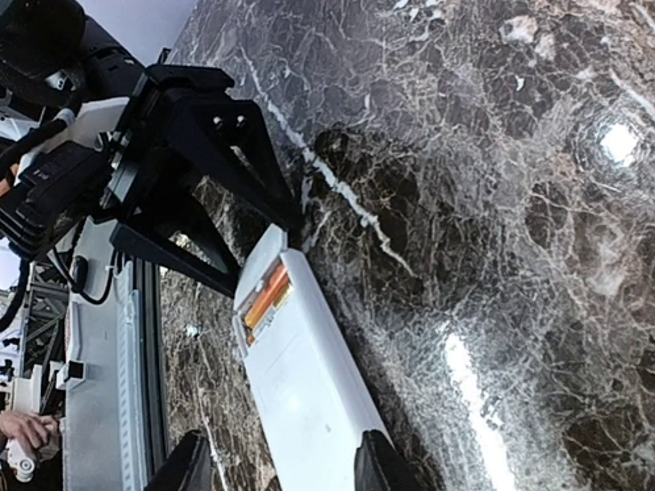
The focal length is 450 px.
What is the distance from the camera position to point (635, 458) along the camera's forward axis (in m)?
0.09

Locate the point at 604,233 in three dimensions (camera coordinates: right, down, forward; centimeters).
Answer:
(7.7, -0.2, 11.0)

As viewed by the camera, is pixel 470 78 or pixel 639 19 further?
pixel 470 78

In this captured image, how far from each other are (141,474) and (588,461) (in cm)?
34.4

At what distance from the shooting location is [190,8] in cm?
57.4

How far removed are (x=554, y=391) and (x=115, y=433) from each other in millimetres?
433

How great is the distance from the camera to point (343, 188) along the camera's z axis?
20.6 centimetres

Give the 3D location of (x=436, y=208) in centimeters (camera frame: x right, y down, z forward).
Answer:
(4.0, -1.3, 16.1)

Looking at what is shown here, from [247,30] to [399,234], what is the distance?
0.27 metres

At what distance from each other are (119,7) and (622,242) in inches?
26.48

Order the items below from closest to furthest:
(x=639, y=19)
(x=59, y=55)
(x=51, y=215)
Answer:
(x=639, y=19)
(x=51, y=215)
(x=59, y=55)

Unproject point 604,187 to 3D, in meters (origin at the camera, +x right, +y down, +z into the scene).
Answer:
(0.079, -0.015, 0.112)

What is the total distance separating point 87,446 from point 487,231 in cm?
57.7

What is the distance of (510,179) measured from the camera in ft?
0.45

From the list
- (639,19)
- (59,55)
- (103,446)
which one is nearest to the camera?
(639,19)

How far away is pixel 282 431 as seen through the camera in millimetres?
173

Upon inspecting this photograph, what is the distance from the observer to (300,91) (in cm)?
25.5

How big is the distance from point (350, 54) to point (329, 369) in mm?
159

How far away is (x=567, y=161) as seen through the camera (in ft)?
0.40

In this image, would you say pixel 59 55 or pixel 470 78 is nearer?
pixel 470 78

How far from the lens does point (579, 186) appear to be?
11.8 centimetres

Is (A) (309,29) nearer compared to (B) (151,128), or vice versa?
(B) (151,128)

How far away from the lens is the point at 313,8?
0.27 meters
